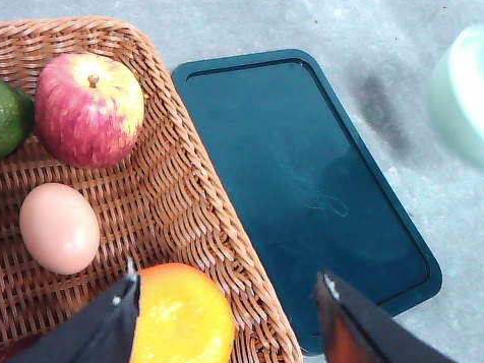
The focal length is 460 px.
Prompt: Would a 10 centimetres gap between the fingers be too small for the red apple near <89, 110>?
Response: Nope.

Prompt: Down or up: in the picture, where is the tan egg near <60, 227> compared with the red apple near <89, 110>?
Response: Down.

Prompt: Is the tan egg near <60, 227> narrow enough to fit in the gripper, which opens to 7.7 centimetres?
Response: Yep.

